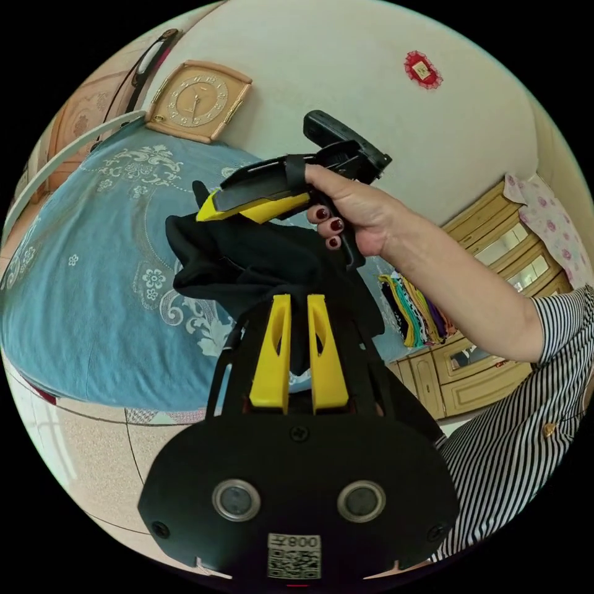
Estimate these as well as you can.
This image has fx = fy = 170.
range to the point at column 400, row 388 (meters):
0.420
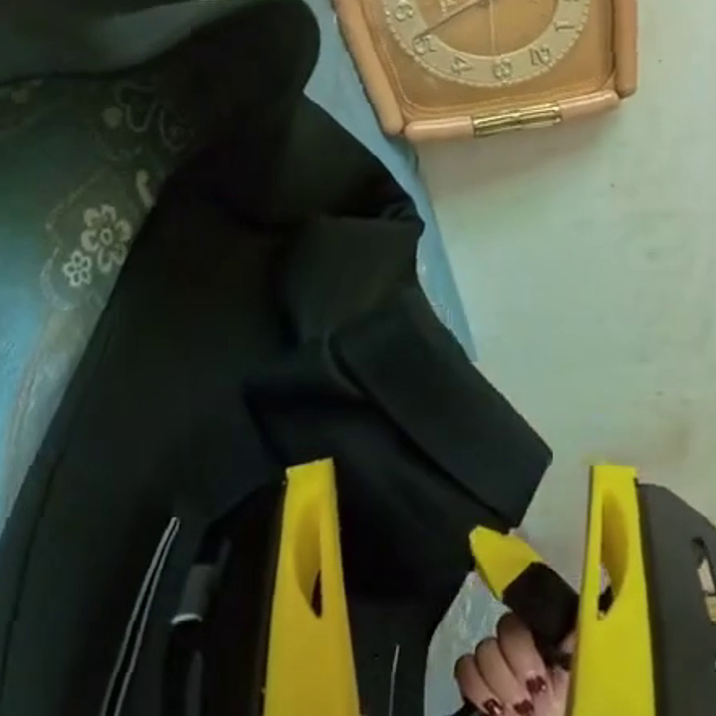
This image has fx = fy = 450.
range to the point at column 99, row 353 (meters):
0.241
